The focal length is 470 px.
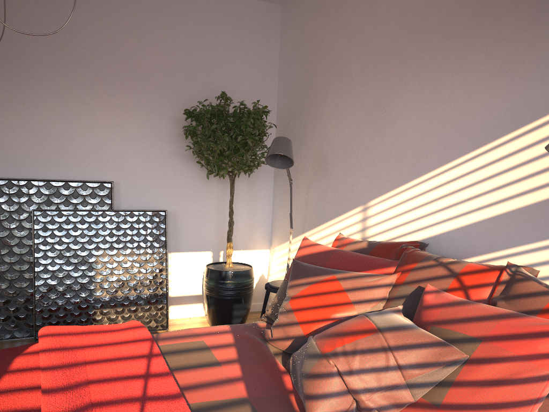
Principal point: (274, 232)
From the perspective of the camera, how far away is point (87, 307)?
12.4 ft

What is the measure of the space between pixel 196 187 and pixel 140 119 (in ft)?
2.46

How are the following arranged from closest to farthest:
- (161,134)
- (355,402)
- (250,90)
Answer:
(355,402) → (161,134) → (250,90)

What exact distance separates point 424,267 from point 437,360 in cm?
78

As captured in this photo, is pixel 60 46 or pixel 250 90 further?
pixel 250 90

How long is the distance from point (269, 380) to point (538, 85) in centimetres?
175

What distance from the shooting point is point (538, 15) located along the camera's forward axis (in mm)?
2112

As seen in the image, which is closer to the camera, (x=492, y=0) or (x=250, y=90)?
(x=492, y=0)

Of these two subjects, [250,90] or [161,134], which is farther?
[250,90]

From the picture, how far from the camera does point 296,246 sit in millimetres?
4196

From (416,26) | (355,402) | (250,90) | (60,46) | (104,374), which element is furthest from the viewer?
(250,90)

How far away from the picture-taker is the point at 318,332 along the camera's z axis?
2.24 m

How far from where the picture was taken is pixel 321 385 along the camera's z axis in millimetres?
1677

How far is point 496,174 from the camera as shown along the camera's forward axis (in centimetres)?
232

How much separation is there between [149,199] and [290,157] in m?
1.62

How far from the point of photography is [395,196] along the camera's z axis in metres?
3.00

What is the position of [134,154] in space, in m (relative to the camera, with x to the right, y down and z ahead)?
(-1.19, -0.66, 4.03)

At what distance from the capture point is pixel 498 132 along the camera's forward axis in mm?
2302

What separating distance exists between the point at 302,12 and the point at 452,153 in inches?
86.1

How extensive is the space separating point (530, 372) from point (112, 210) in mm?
3226

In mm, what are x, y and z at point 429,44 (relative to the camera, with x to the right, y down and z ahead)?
(884, -1071, 2714)

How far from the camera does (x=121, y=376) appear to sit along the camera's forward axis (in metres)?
1.78

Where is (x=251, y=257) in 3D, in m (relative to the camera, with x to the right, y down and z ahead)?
(-0.23, 0.25, 4.62)
